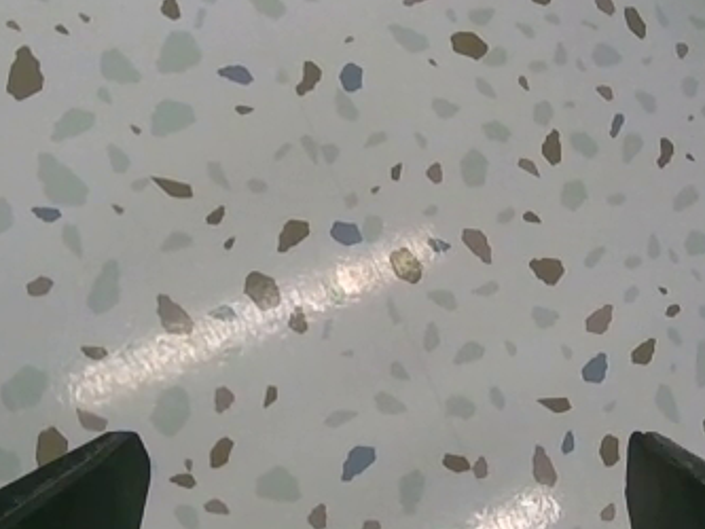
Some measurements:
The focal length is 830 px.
the point at (564, 96) z distance from camera:
45.2 cm.
the point at (492, 345) distance from viewpoint:
40.3 cm.
real distance the point at (403, 267) to the point at (600, 144):
14.0 cm.
the point at (58, 49) z distance from camera:
38.3 cm.
the point at (371, 115) distance from lens:
41.7 cm.
distance from camera to the point at (403, 267):
40.0 cm.
extra camera distance the point at (600, 144) compared to the point at (75, 345):
9.8 cm.
